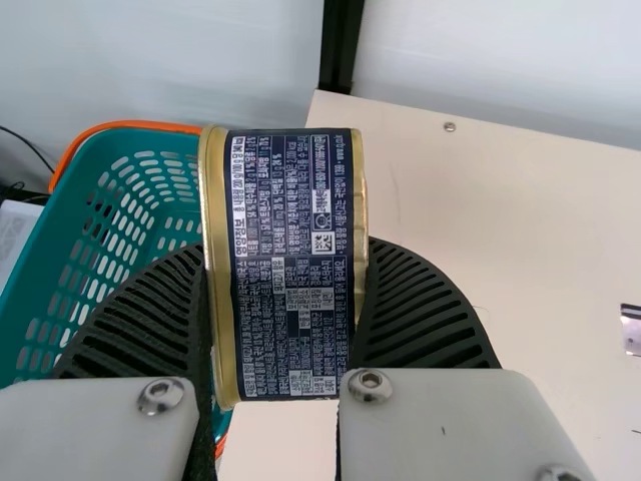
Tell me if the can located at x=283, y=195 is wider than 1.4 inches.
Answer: Yep
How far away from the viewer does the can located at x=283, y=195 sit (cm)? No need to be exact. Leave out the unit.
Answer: 11
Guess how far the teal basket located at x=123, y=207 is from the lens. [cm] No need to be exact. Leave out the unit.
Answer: 58
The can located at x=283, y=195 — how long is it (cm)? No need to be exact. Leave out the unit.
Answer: 8
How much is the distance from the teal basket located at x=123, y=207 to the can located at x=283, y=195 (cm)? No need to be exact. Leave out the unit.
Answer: 55
